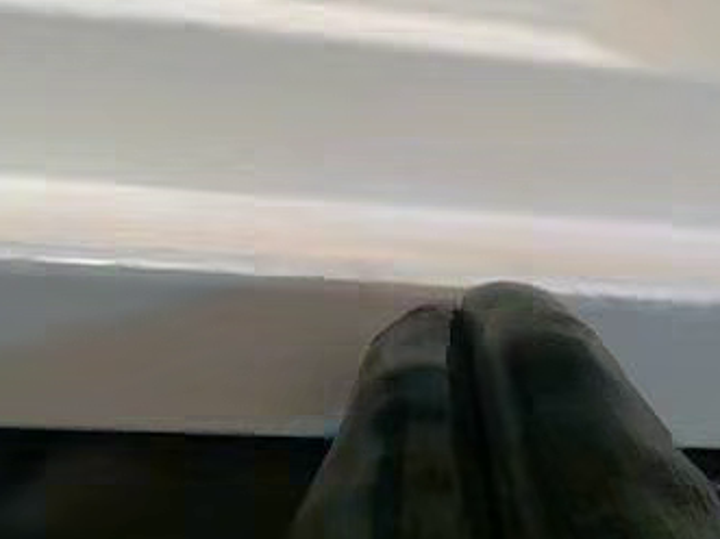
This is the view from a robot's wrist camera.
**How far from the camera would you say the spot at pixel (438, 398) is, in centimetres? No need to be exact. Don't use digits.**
Seven centimetres

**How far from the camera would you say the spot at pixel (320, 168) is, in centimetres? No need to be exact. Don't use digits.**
Eleven centimetres

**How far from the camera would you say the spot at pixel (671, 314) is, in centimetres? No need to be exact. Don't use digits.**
Eleven centimetres

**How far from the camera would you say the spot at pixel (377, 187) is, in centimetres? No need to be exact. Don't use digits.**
Eleven centimetres

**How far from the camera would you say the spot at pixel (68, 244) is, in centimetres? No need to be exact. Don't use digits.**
Nine centimetres

